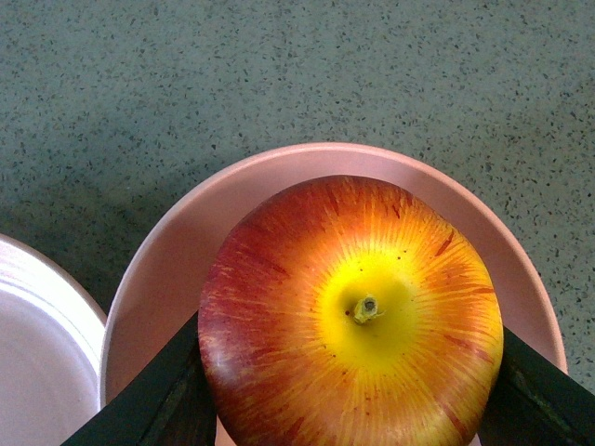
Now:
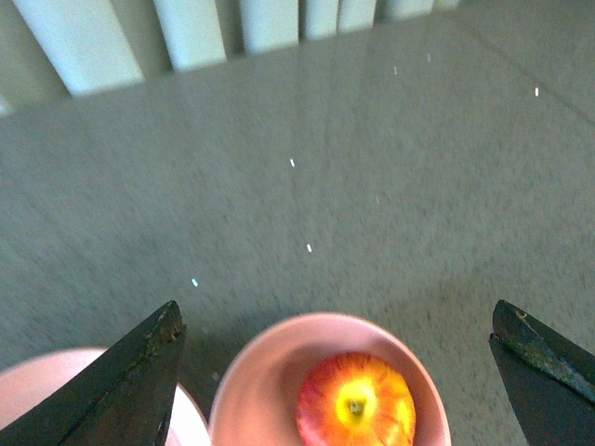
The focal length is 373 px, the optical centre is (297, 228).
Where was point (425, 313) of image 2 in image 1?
[483, 161]
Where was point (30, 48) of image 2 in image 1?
out of view
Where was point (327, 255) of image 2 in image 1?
[327, 69]
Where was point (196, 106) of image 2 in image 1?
out of view
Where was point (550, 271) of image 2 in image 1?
out of view
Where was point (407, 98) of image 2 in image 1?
out of view
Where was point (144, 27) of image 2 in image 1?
out of view
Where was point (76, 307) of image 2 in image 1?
out of view
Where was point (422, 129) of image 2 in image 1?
out of view
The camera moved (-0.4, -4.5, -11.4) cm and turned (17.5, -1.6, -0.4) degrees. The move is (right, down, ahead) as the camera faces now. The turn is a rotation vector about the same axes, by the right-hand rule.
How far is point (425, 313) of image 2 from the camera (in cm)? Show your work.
In image 1: (483, 161)
Lens distortion: small
Corrected for the turn = (483, 161) rotated by (-17.5, 1.6, 0.4) degrees = (495, 277)
Shift in x = 495 − 425 = 70 px
Pixels from centre = 495 − 297 = 198 px
Depth = (focal length × move right − pixels from centre × move ahead) / shift = (373 × (-0.4) − 198 × (-11.4)) / 70 = (-149.2 − (-2257.2)) / 70 = 2108 / 70 = 30.1 cm
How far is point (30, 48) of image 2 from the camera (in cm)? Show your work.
In image 1: out of view, so can't triangulate
Estimated depth ≈ 40.7 cm
